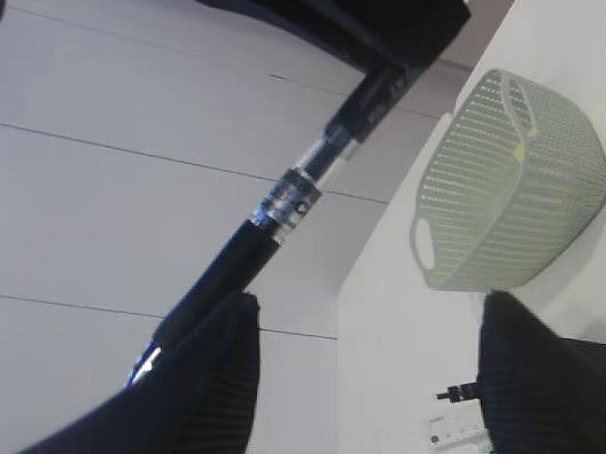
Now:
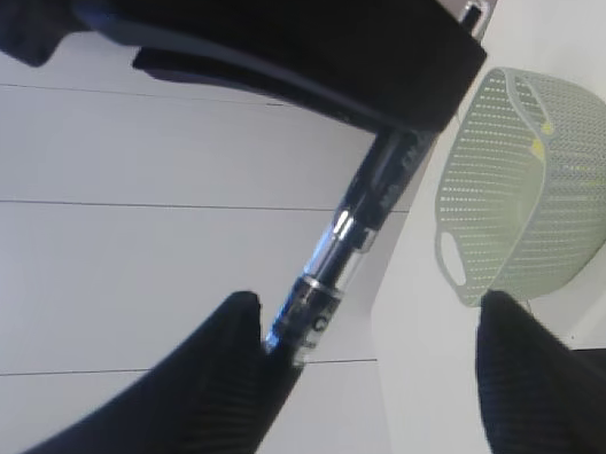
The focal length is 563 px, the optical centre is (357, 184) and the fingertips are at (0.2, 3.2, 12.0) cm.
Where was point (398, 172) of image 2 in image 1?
[386, 97]
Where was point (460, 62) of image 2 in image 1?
[449, 19]
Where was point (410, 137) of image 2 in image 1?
[400, 69]
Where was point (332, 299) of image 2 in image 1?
[314, 190]
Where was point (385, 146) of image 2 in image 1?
[375, 80]
